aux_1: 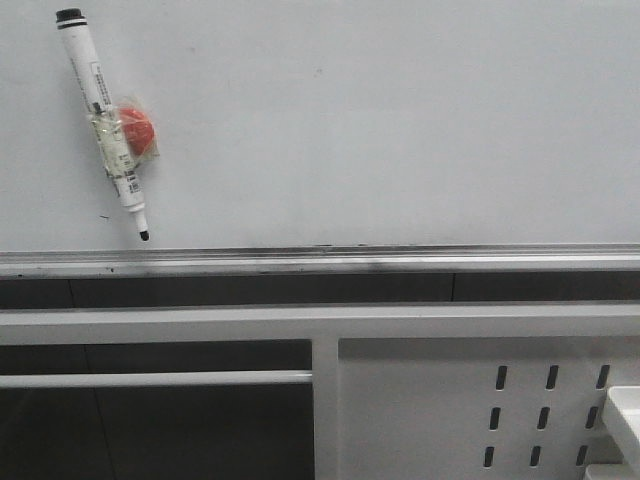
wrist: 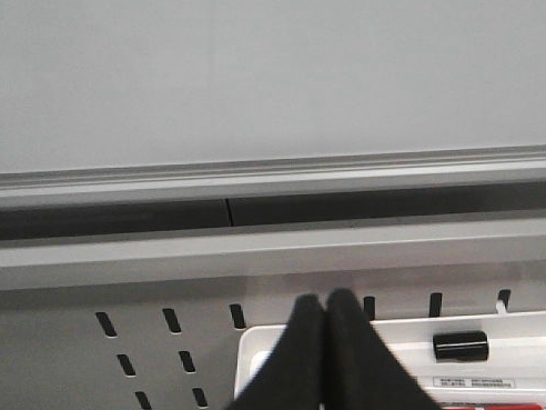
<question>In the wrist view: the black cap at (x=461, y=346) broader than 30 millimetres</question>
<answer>no</answer>
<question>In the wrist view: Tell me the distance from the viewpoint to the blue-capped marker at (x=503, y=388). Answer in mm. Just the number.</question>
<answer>311</answer>
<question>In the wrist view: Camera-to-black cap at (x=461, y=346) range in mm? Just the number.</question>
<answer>330</answer>
